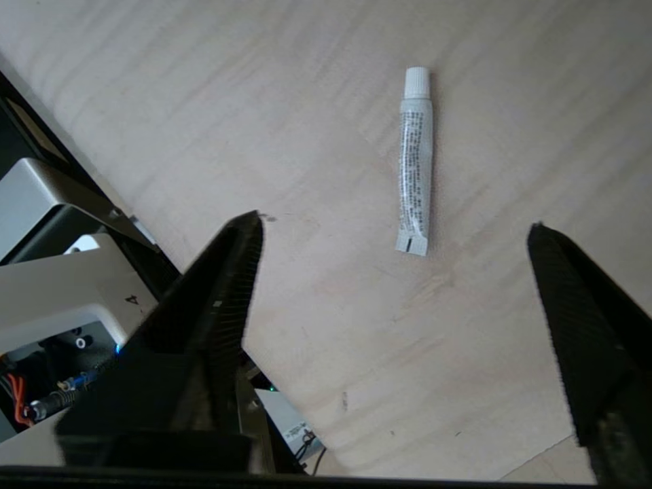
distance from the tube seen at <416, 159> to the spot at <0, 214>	42.3 cm.
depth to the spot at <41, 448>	26.0 cm.
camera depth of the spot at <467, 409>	19.2 cm.
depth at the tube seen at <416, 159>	17.3 cm.
